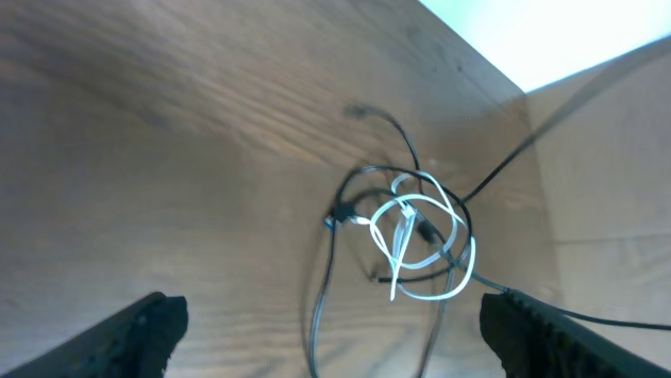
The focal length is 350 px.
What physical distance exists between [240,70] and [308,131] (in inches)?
3.49

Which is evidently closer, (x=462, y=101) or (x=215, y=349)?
(x=215, y=349)

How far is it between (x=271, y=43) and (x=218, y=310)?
0.259m

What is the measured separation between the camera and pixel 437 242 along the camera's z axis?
19.30 inches

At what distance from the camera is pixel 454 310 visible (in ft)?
1.591

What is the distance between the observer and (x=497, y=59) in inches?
31.40

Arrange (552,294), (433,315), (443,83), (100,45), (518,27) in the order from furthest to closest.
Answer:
(552,294) → (518,27) → (443,83) → (433,315) → (100,45)

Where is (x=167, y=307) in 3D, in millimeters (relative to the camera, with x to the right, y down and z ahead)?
(-43, 30, 87)

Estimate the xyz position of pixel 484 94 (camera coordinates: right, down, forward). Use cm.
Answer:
(31.9, -20.3, 73.4)

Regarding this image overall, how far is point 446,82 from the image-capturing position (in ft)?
2.022

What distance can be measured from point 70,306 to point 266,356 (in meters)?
0.143

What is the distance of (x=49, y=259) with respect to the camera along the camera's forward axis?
0.201m

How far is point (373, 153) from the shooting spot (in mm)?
431

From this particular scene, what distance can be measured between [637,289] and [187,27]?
93.9 cm

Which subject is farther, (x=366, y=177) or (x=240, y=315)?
(x=366, y=177)

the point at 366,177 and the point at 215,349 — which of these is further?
the point at 366,177

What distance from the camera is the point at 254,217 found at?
0.299m

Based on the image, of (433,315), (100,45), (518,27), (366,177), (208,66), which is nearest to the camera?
(100,45)

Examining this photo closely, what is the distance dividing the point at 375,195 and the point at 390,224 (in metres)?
0.041

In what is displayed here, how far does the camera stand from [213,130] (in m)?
0.289

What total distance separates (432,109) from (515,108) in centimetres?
42.7

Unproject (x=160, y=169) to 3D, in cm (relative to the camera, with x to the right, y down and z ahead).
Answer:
(-12.9, -1.4, 25.4)

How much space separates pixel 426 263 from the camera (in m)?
0.461
